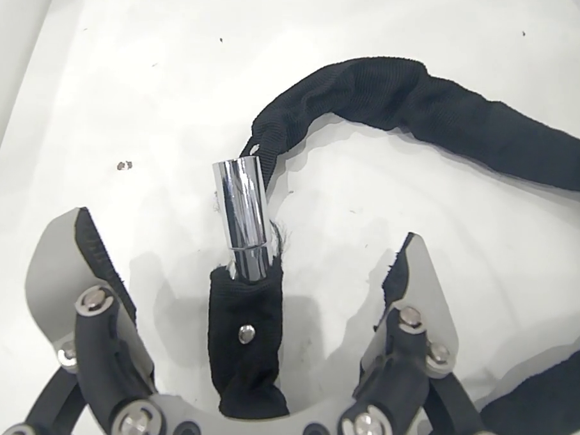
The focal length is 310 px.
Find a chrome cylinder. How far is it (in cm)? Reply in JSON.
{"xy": [242, 194], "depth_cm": 11.4}
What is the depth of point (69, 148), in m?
0.18
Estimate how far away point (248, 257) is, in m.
0.12
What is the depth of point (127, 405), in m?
0.06
